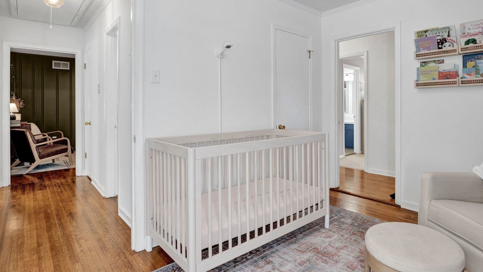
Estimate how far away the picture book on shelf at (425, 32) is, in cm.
276.4
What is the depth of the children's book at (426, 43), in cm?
272.3
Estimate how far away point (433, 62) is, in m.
2.73
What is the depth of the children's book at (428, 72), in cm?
273.8
